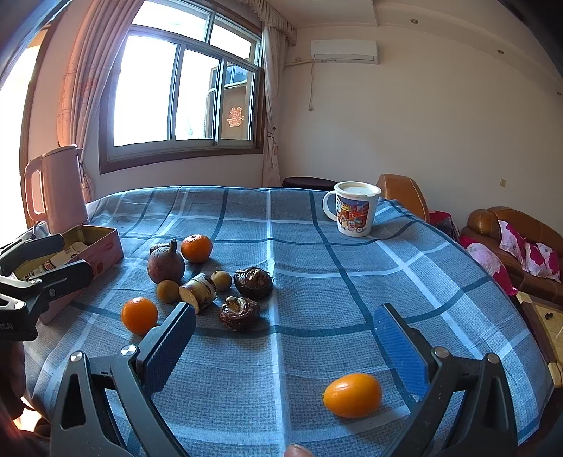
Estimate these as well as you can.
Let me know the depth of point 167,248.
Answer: 24.2 cm
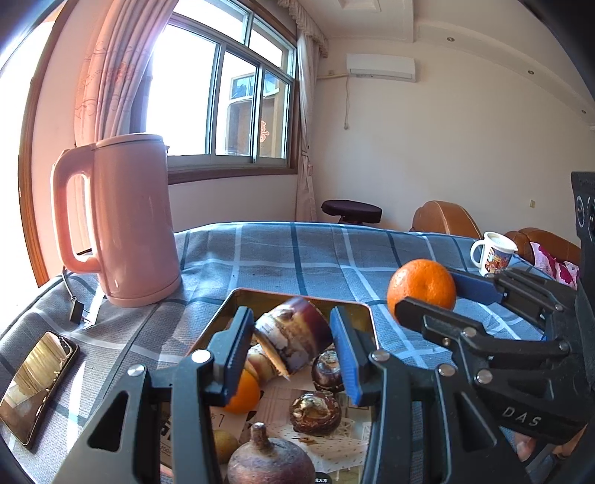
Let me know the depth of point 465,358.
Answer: 6.9 cm
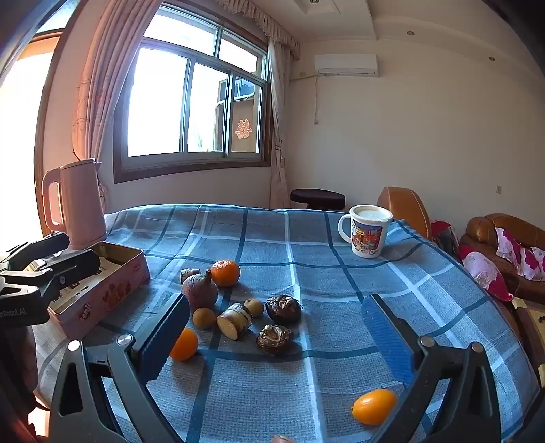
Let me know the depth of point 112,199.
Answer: 97.9 cm
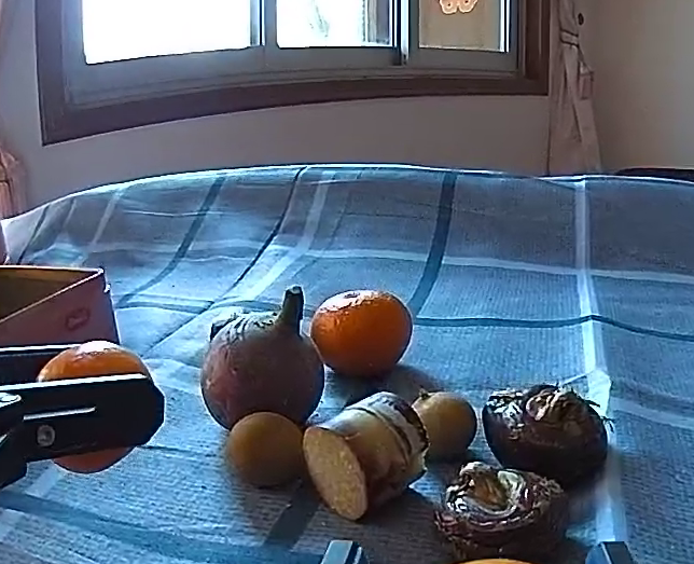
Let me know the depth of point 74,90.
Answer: 128.9 cm
